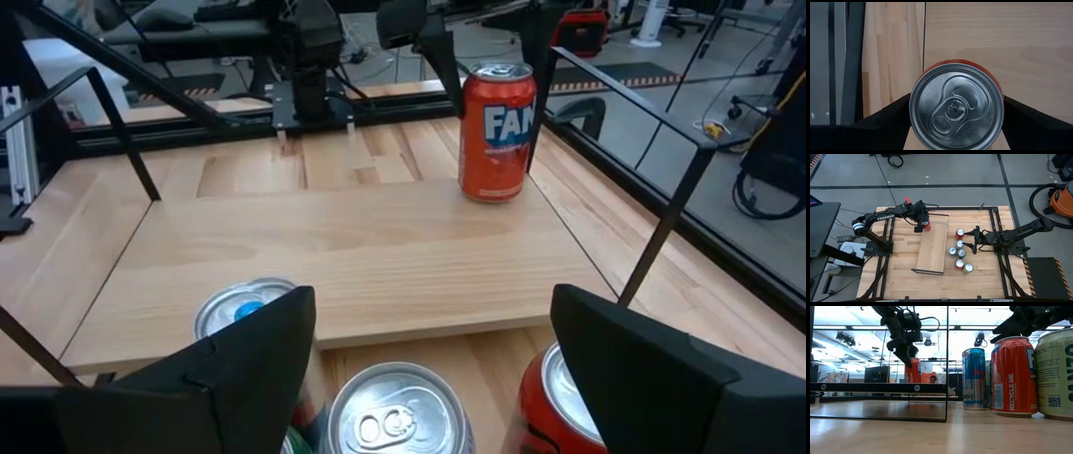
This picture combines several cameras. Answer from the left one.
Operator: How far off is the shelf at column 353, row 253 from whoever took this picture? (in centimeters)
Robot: From where the picture was taken, the shelf at column 353, row 253 is about 35 centimeters away.
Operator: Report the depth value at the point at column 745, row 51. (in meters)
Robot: Along the camera's viewing axis, the point at column 745, row 51 is 3.51 meters out.
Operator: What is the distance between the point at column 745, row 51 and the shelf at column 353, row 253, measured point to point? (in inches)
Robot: The distance of the point at column 745, row 51 from the shelf at column 353, row 253 is about 183 inches.
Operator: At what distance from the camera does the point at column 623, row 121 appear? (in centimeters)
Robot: In camera coordinates, the point at column 623, row 121 has a depth of 256 centimeters.
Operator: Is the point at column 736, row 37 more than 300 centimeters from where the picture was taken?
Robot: Yes.
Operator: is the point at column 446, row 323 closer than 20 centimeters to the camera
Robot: No.
